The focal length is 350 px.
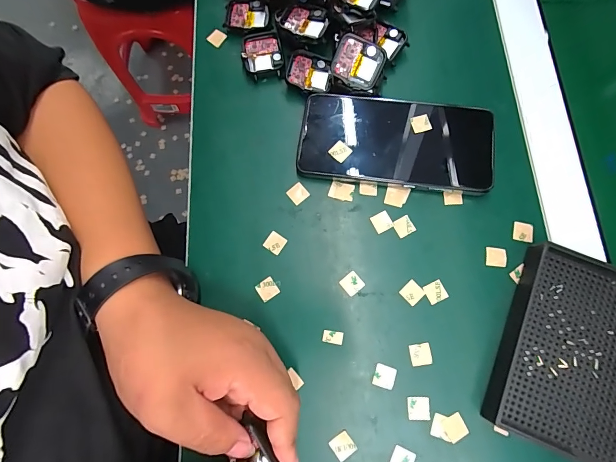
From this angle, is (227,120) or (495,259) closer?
(495,259)

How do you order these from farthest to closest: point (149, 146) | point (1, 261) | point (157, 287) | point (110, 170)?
point (149, 146)
point (110, 170)
point (157, 287)
point (1, 261)

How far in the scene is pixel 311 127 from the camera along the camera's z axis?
0.306 metres

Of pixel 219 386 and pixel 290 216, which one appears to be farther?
pixel 290 216

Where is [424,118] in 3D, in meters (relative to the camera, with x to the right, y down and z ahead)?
(0.101, -0.097, 0.296)

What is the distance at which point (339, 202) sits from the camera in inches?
11.77

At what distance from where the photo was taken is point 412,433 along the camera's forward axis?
0.256 m

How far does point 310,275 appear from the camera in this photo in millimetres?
287

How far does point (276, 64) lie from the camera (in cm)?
32.7

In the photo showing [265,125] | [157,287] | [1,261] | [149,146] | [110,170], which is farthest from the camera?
[149,146]

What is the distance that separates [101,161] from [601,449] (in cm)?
41.4

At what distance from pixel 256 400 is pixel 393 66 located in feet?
0.981

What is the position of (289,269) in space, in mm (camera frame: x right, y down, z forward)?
(-15, 31, 290)

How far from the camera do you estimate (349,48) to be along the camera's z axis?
0.295m

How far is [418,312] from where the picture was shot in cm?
27.5

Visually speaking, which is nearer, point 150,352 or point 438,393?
point 150,352

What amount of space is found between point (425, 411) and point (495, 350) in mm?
70

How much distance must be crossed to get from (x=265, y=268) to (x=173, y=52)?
113.2cm

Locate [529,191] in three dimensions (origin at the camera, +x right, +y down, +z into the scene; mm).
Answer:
(189, -33, 291)

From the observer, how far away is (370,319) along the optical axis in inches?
10.87

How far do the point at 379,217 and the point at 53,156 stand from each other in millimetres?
250

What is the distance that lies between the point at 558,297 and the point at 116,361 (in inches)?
11.88

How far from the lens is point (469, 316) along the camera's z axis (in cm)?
27.1
